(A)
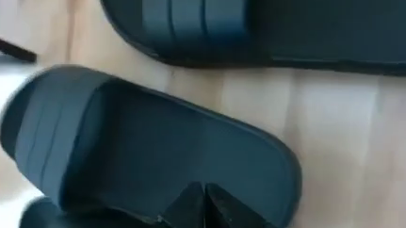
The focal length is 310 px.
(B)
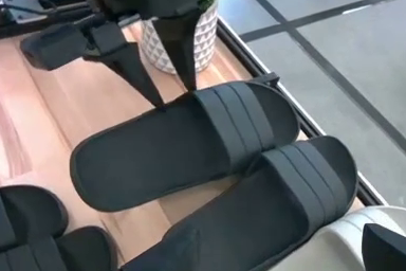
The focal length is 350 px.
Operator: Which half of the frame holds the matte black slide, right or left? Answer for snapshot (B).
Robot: Right.
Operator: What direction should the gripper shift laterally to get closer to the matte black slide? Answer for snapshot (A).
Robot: Left.
